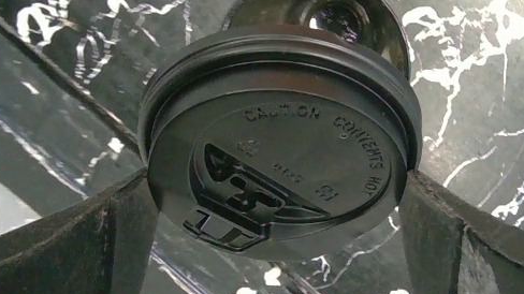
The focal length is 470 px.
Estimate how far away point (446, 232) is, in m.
0.100
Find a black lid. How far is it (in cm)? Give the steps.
Location: (280, 125)
Endpoints: (141, 142), (420, 142)
Apparent size = 420 - 141 = 279 px
Physical size ≈ 8.0 cm
Depth = focal length * physical size / apparent size = 470 * 8.0 / 279 = 13.5 cm
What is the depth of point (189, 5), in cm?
30.9
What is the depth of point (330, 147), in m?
0.129
